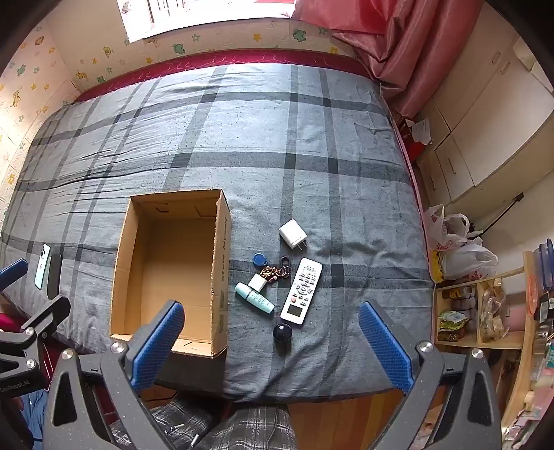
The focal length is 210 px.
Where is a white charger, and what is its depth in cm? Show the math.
Location: (291, 232)
Edges: (285, 223), (301, 245)
Apparent size = √((301 - 285)² + (245 - 223)²) = 27 px
Real size ≈ 5.8 cm
Distance = focal length × real size / apparent size = 210 × 5.8 / 27 = 45.1 cm
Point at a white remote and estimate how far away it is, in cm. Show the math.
Location: (298, 299)
Edges: (291, 287), (313, 295)
Apparent size = √((313 - 291)² + (295 - 287)²) = 23 px
Real size ≈ 4.8 cm
Distance = focal length × real size / apparent size = 210 × 4.8 / 23 = 43.8 cm
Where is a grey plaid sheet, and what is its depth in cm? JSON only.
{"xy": [301, 143], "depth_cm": 55.7}
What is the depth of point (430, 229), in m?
0.94
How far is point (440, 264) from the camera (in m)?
0.97
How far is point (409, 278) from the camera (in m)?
0.42
